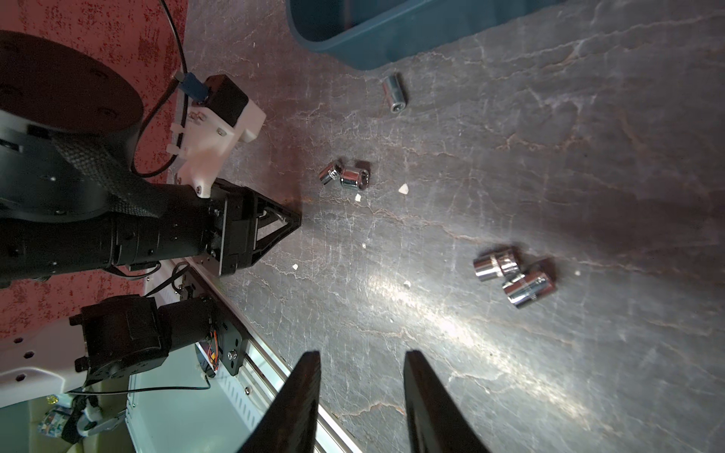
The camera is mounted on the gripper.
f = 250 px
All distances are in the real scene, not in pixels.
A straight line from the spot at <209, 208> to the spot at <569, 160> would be 25.9 cm long.
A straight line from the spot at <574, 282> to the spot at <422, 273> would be 9.8 cm long.
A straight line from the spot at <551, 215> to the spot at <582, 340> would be 7.3 cm long.
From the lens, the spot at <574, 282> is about 15.7 cm away.
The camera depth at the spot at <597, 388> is 15.2 cm.
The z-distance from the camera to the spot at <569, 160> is 15.7 cm.
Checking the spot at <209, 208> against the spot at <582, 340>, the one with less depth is the spot at <582, 340>.
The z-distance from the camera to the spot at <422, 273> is 21.3 cm.
